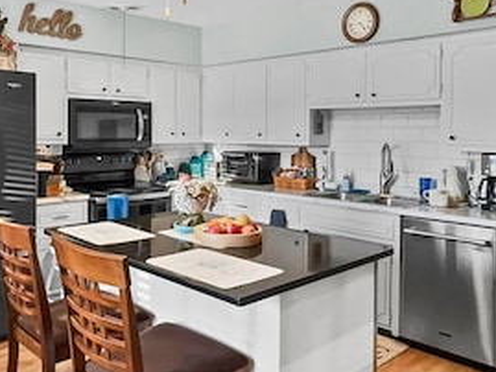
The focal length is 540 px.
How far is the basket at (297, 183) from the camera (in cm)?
460.2
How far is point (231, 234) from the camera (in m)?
2.273
